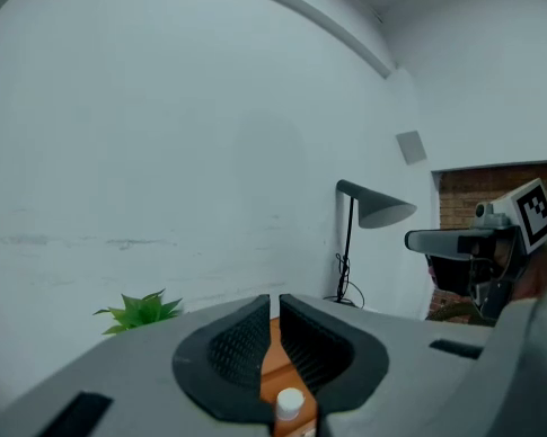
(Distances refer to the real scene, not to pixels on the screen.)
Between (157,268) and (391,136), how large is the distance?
4.313 feet

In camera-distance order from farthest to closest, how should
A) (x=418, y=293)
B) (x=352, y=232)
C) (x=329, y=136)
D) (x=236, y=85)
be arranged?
(x=418, y=293) > (x=352, y=232) > (x=329, y=136) > (x=236, y=85)

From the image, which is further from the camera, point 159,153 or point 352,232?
point 352,232

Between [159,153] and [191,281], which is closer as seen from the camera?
[159,153]

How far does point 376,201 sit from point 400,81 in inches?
50.01

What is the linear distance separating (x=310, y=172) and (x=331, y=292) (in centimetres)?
46.3

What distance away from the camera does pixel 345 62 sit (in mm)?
674

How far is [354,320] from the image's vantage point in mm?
66

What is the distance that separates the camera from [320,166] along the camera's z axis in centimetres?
57.6

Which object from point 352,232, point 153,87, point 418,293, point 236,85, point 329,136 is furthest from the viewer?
point 418,293

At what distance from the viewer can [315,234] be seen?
1.878ft

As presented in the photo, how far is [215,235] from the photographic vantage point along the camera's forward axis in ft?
1.348

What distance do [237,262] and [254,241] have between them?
0.241 feet

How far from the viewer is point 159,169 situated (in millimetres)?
338

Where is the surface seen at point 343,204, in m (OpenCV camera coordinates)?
(0.275, -0.054, 0.641)

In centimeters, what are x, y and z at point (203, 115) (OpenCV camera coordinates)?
(-17.9, -26.4, 37.6)

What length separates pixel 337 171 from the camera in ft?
2.034

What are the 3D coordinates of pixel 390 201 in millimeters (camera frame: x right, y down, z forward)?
(270, -39, 347)

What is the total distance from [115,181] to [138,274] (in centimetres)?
21.5

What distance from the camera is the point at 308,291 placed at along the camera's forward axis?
56.7cm

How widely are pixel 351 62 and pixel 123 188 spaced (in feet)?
3.906

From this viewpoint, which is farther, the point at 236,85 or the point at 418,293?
the point at 418,293

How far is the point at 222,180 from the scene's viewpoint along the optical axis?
1.356 ft
